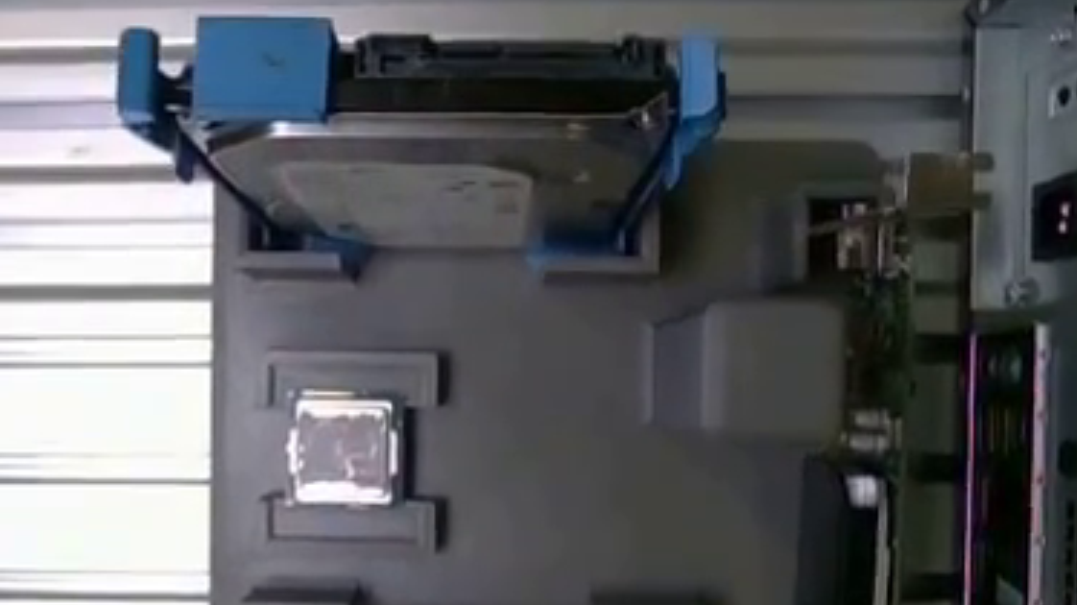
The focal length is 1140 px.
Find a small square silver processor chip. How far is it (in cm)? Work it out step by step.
Location: (347, 436)
Edge pixels: (286, 449), (401, 449)
Size in pixels = 401 - 286 = 115 px
Actual size: about 3.6 cm
Distance = focal length * actual size / size in pixels = 1140 * 3.6 / 115 = 35.7 cm
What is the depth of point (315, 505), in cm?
36.3
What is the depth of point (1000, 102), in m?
0.360
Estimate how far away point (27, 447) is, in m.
0.382
